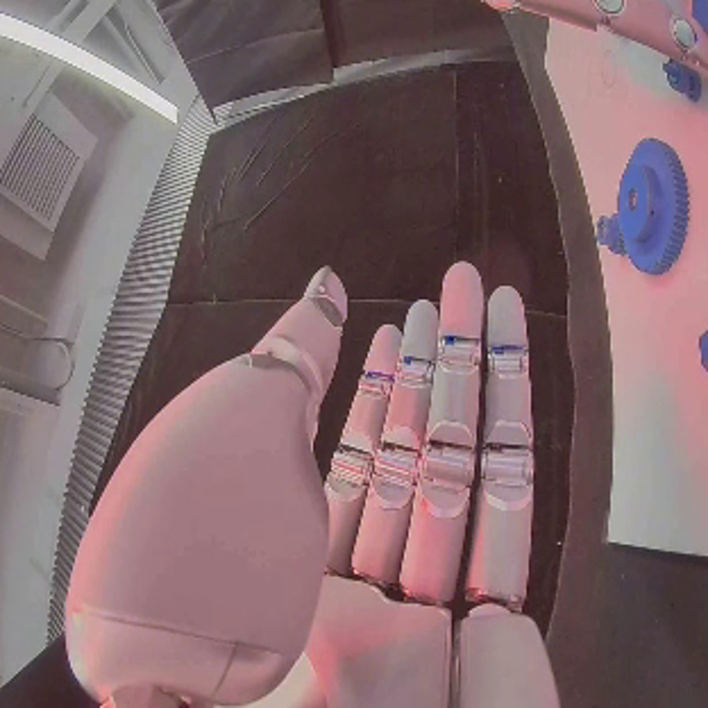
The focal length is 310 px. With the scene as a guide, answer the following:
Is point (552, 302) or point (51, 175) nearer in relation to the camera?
point (552, 302)

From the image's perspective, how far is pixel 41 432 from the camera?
1.145 m

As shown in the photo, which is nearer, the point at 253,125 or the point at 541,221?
the point at 541,221

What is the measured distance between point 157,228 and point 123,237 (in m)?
0.384

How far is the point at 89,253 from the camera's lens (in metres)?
1.456

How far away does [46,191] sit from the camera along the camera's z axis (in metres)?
1.302

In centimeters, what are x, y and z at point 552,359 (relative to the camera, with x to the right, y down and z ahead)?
(45.5, 0.0, 64.0)

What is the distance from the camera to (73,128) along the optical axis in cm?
141.2

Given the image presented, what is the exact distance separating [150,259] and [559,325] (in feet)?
5.319

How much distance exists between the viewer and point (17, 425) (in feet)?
3.330

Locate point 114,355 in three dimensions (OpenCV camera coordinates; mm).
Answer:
(-1142, -24, 1179)

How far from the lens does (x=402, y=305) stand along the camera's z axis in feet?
2.516

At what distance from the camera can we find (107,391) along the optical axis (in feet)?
3.687

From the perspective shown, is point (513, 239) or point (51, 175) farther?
point (51, 175)

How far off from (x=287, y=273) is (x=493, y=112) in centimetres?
77.7

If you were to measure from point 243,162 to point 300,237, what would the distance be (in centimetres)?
50.1

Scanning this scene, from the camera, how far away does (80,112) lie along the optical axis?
1447 mm

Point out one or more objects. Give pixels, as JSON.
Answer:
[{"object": "gear", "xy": [652, 205]}]
